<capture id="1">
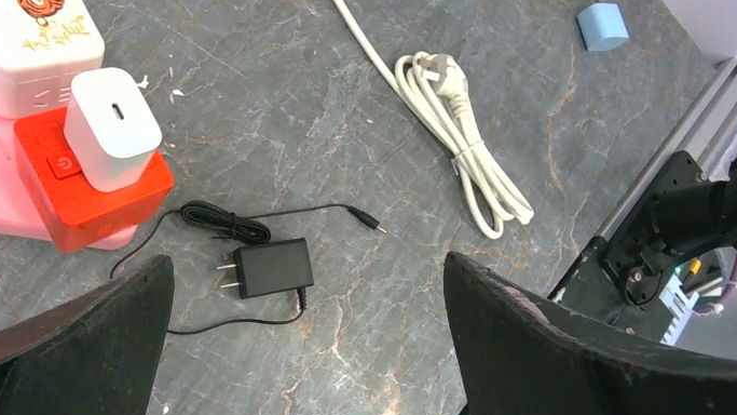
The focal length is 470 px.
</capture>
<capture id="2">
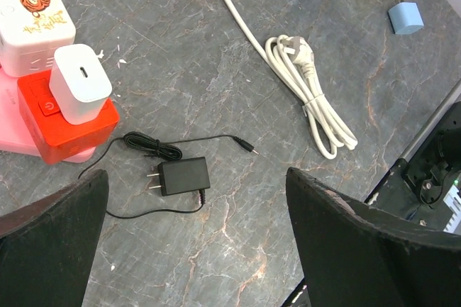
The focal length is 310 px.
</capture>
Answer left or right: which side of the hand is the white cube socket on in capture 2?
left
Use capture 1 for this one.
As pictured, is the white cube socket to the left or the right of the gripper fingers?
left
